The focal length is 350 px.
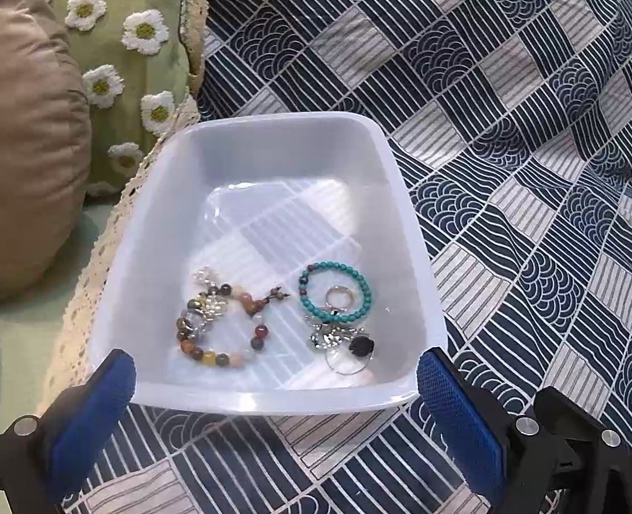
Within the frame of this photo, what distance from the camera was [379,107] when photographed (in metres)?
0.40

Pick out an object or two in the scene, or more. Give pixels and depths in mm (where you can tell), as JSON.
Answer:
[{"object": "turquoise bead bracelet", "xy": [332, 290]}, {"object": "patterned blue cloth", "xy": [529, 131], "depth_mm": 383}, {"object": "green daisy pillow", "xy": [113, 16], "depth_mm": 235}, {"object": "multicoloured bead bracelet", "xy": [215, 330]}, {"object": "white plastic tray", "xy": [409, 239], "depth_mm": 233}]

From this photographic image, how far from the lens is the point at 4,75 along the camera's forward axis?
0.490 feet

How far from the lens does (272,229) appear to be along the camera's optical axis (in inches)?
13.12

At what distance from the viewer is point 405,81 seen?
0.38 m

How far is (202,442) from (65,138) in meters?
0.24

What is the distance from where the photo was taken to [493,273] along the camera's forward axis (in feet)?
0.97

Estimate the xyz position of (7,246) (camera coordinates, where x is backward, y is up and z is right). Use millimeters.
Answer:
(-216, 9, -262)

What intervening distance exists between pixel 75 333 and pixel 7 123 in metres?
0.18

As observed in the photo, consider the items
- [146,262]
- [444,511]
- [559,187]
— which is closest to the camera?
[444,511]

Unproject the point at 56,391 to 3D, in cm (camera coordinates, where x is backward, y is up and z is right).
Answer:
(-21.0, -11.0, -20.4)

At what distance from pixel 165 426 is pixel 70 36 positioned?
1.189 ft

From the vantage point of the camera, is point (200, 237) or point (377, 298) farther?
point (200, 237)

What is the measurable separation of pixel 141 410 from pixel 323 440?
134mm

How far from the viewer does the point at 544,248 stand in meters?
0.32

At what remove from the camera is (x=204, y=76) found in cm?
36.3

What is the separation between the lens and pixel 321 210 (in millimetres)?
349

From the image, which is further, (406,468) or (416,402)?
(416,402)
